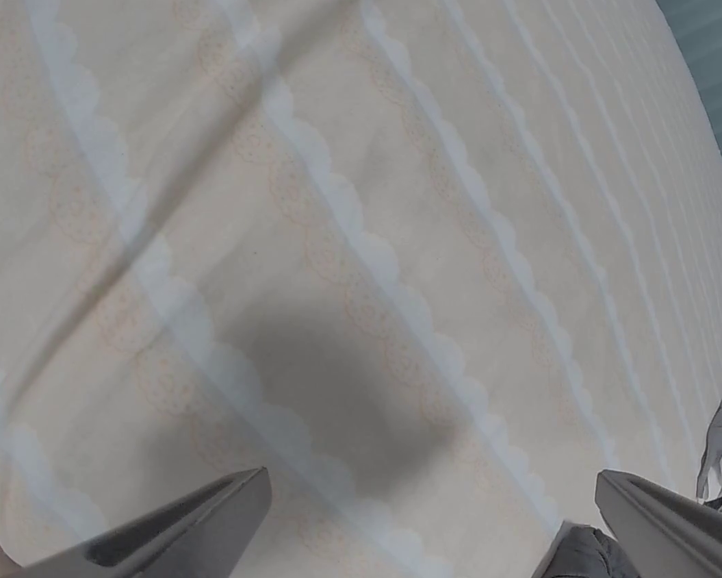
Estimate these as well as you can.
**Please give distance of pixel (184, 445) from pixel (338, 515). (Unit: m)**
0.068 metres or so.

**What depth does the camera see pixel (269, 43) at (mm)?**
Estimated at 143 millimetres.

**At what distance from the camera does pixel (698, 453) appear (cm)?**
Roughly 34.2 centimetres from the viewpoint.

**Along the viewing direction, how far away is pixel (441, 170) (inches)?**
Pixel (441, 170) sits about 7.1 inches away.

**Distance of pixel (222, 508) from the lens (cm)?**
Looks like 7.4 centimetres.

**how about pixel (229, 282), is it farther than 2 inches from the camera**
yes

